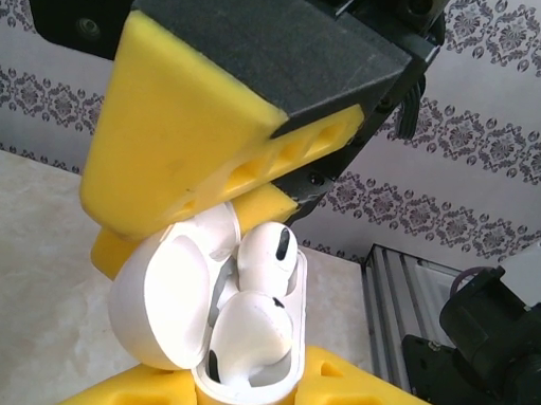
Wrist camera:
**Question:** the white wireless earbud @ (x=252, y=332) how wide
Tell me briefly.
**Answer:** roughly 1.4cm

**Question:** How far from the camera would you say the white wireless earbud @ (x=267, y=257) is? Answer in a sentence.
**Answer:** The depth is 9.4cm.

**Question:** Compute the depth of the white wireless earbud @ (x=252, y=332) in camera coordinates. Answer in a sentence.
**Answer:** The white wireless earbud @ (x=252, y=332) sits about 7.4cm away.

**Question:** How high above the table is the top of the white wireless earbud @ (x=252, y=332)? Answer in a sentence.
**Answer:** Its top is 25.7cm up.

